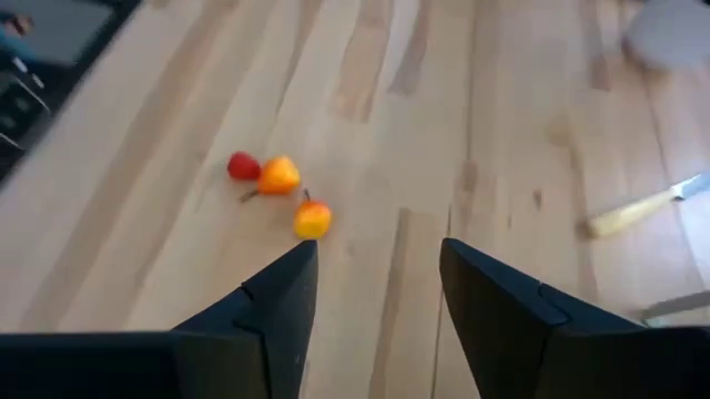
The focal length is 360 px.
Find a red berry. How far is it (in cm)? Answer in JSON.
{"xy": [242, 166], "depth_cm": 29.9}
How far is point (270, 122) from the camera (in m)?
0.342
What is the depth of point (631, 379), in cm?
4.4
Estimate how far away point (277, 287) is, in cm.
7.4
